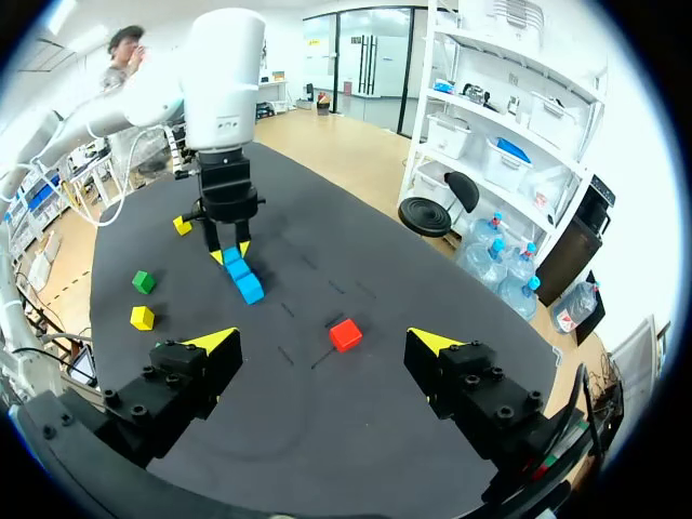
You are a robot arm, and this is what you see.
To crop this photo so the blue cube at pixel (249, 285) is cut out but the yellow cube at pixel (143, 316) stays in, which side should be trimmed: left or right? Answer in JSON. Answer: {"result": "right"}
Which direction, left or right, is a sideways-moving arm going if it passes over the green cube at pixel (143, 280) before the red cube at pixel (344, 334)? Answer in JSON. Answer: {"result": "right"}
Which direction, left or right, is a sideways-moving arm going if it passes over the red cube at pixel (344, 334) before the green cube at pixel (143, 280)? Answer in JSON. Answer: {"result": "left"}
